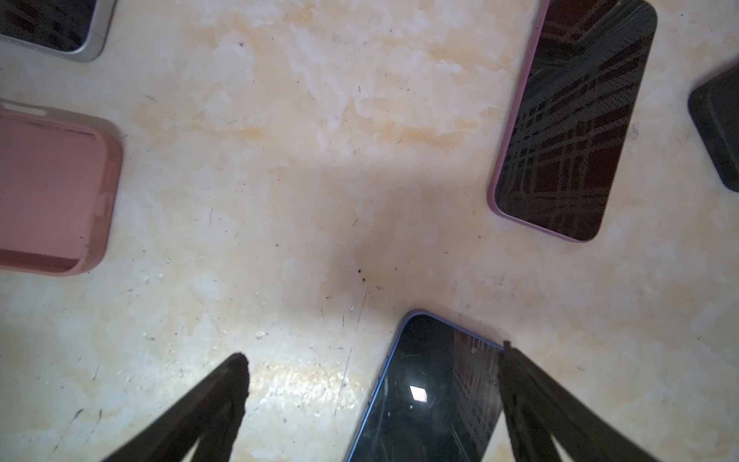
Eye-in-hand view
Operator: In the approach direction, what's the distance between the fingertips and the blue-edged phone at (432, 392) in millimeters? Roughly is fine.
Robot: ~27 millimeters.
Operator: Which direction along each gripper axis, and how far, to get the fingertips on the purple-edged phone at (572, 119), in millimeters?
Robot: 122 millimeters right; 71 millimeters up; 105 millimeters forward.
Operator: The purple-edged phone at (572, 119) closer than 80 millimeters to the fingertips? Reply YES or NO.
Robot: NO.
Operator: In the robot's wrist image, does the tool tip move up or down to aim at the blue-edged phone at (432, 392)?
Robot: Down.
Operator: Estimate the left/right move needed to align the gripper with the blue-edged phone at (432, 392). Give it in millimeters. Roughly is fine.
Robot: 33 millimeters right.
